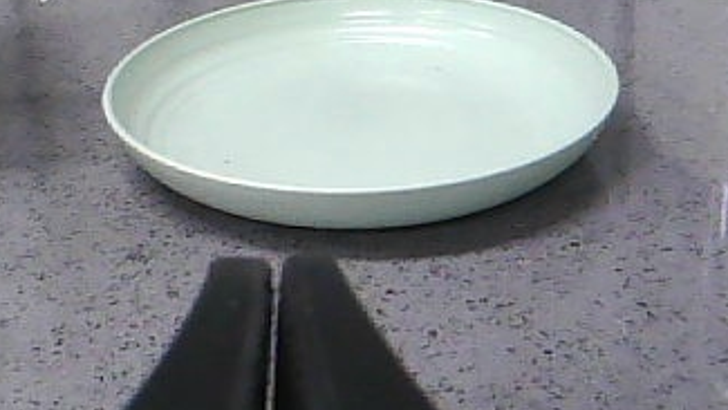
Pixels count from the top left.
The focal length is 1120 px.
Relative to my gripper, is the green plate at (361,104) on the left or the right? That's right.
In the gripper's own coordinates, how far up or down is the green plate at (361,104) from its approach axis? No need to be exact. It's 11 cm down.
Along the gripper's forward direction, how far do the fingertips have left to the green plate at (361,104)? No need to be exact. Something like 32 cm.
